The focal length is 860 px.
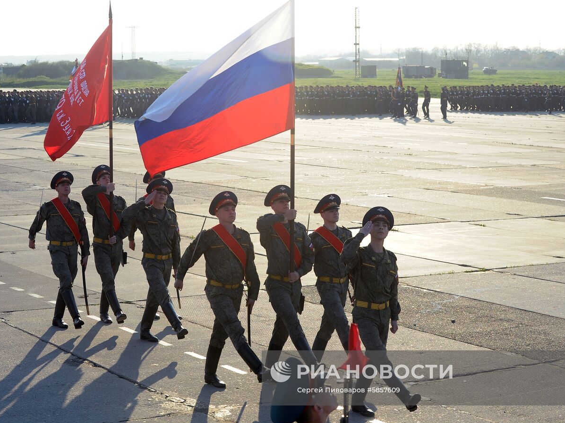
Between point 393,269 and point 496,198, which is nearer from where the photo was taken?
point 393,269

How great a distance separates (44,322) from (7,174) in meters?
17.1

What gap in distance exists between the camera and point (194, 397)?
729 centimetres

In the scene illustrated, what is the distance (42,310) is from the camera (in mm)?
10314

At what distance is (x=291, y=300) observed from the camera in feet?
25.5

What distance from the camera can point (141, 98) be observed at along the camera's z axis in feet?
172

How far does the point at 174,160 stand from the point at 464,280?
18.3 ft

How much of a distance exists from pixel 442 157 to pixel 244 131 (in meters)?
22.5

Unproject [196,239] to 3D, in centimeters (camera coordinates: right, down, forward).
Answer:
(-78, 25, 782)

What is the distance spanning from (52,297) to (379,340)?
18.0ft

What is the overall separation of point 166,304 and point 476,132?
3465cm

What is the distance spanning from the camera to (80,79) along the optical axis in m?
10.3

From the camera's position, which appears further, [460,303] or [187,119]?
[460,303]

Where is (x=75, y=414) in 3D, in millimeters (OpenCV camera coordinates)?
(-1649, 1621, 6817)

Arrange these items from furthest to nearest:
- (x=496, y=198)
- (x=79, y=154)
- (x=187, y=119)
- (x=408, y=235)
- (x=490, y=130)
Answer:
(x=490, y=130), (x=79, y=154), (x=496, y=198), (x=408, y=235), (x=187, y=119)

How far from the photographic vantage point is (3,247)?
1435cm

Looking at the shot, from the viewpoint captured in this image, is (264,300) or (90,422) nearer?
(90,422)

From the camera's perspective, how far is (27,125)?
4896 cm

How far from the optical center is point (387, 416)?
22.6ft

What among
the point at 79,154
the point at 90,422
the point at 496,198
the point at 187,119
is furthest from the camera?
the point at 79,154

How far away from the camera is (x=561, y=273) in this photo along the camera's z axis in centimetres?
1247

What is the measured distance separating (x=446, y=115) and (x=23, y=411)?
49.6 metres

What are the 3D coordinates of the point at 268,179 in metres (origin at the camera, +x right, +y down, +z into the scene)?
(-0.40, -0.88, 23.85)
